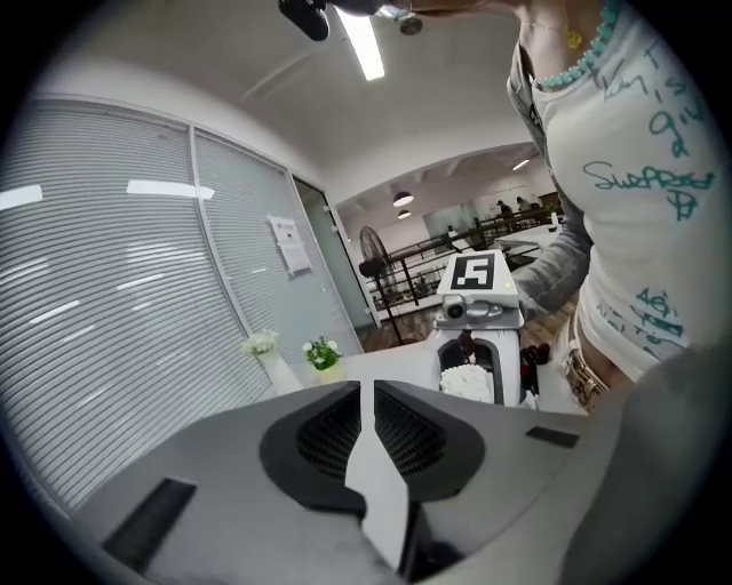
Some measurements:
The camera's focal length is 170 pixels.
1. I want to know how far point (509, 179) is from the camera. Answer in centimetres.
About 293.3 centimetres.
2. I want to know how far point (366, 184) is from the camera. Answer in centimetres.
About 251.7 centimetres.
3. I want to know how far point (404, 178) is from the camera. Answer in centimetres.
About 253.9 centimetres.
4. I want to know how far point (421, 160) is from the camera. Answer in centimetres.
About 223.4 centimetres.
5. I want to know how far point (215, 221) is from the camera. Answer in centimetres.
About 76.3 centimetres.
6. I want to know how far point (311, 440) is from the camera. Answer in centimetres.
About 6.3 centimetres.
